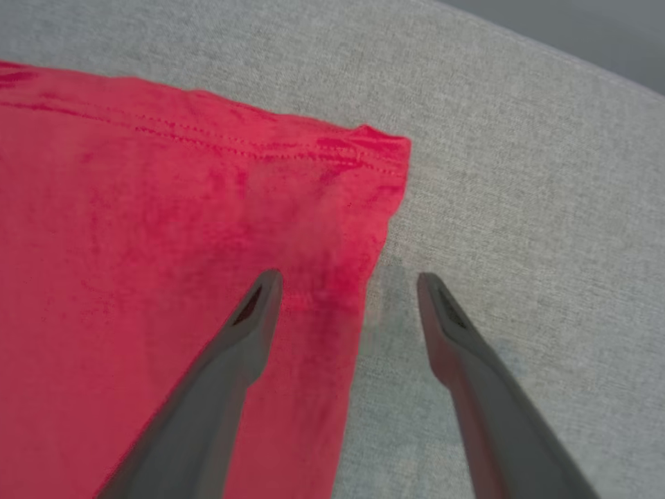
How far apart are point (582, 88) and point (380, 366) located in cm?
15.9

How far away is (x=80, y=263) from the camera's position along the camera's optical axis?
0.428 feet

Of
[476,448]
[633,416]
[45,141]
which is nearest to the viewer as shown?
[476,448]

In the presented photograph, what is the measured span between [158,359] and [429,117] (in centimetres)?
15.0

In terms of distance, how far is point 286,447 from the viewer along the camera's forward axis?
140 millimetres

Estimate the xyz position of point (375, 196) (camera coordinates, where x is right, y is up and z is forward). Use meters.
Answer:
(0.018, 0.022, 0.143)

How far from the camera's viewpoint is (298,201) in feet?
0.463

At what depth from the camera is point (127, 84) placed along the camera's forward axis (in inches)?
5.39

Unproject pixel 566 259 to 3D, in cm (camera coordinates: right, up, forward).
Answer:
(10.6, -0.5, 15.0)

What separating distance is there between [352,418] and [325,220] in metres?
0.083

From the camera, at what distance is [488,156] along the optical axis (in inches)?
5.85

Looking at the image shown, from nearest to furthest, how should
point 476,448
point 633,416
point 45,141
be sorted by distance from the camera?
point 476,448 → point 45,141 → point 633,416

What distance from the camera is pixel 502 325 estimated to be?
147mm

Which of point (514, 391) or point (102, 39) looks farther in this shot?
point (102, 39)

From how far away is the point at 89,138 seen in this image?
134 mm

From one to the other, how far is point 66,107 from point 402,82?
0.140m

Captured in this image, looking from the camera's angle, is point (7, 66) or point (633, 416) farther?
point (633, 416)

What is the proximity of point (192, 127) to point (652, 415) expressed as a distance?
9.91 inches

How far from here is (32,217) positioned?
128mm

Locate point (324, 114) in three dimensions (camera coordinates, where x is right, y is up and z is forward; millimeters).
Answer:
(-3, 57, 143)

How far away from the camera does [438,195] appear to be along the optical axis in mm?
145

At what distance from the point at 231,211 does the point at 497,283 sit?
0.117m
